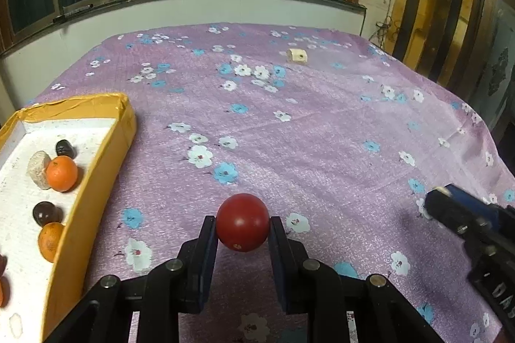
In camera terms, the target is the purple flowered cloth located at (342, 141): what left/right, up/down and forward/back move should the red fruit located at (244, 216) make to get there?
right by 10.5 cm; up by 4.8 cm; forward by 12.1 cm
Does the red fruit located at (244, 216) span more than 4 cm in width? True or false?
false
